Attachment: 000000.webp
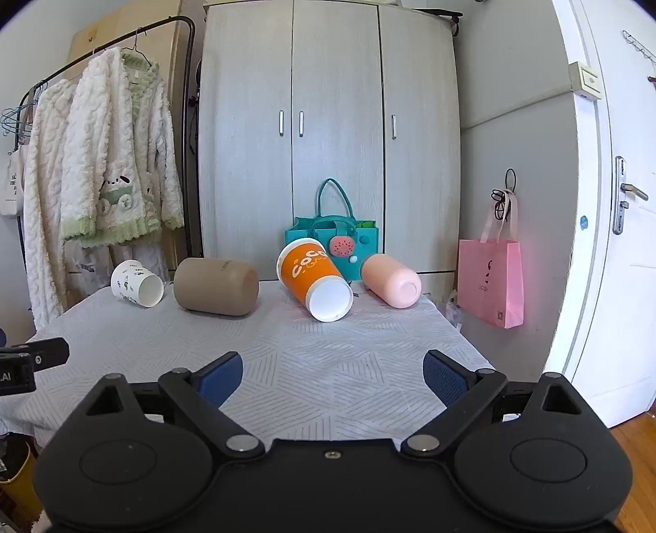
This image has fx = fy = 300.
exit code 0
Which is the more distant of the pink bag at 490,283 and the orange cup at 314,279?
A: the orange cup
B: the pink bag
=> B: the pink bag
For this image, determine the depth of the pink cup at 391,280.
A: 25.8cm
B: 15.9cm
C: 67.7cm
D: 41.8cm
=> D: 41.8cm
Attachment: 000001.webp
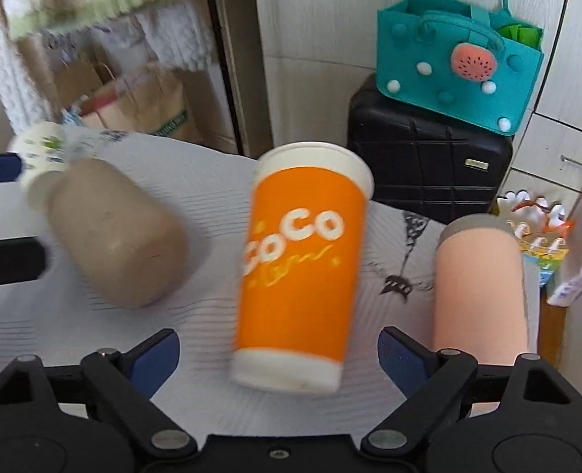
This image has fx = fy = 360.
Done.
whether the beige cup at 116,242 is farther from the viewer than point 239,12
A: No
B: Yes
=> A: No
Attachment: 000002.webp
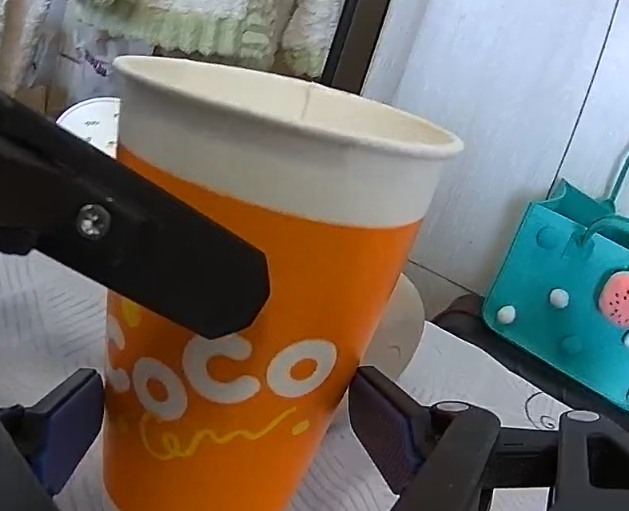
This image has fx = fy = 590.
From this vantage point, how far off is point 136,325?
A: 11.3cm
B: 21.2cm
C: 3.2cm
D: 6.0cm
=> A: 11.3cm
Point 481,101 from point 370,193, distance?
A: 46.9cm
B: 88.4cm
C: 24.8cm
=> B: 88.4cm
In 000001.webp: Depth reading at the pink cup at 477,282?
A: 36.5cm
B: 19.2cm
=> B: 19.2cm
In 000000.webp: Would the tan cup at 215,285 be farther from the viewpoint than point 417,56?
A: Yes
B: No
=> B: No
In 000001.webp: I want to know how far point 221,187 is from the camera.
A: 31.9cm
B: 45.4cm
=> A: 31.9cm
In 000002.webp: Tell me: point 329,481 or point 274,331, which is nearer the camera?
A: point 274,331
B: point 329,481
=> A: point 274,331
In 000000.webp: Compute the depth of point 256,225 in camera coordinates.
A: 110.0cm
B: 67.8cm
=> A: 110.0cm
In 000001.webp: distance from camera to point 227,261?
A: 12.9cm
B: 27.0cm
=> B: 27.0cm
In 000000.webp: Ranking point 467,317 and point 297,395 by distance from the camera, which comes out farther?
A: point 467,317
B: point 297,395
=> A: point 467,317
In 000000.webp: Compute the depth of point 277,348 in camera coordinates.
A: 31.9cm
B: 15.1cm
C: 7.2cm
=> A: 31.9cm
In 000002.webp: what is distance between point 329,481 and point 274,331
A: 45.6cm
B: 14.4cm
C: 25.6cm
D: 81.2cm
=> B: 14.4cm
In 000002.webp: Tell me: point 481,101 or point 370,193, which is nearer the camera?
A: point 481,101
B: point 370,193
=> B: point 370,193
